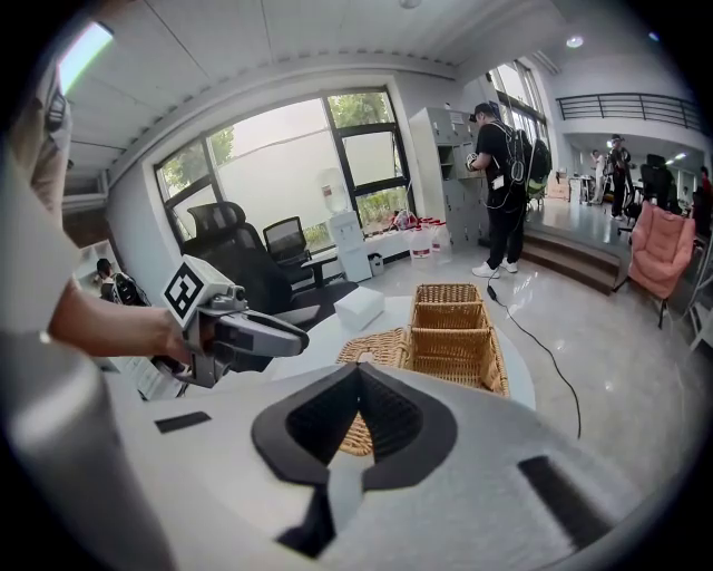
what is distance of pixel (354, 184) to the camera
2147mm

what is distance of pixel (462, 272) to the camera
1643mm

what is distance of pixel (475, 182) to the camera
1745mm

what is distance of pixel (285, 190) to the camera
1962mm

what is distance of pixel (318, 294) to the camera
991mm

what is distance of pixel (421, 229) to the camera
1792mm

